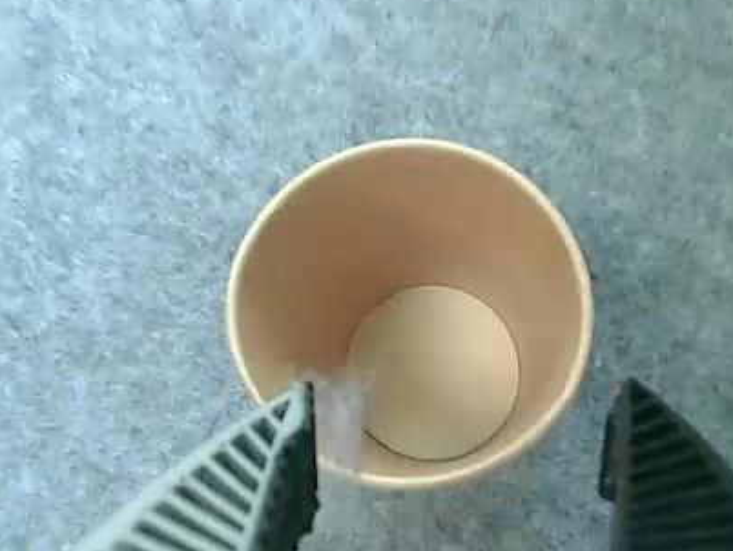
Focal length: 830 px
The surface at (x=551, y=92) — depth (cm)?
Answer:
It's roughly 26.2 centimeters from the lens.
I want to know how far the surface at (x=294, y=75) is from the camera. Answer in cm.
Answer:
It's 26.3 centimeters away.
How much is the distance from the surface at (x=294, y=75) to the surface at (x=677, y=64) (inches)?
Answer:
approx 4.8 inches
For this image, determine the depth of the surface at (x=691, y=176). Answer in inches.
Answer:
Estimated at 10.1 inches.
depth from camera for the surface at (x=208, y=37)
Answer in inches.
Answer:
10.5 inches.
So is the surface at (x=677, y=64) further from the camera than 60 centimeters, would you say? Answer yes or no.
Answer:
No
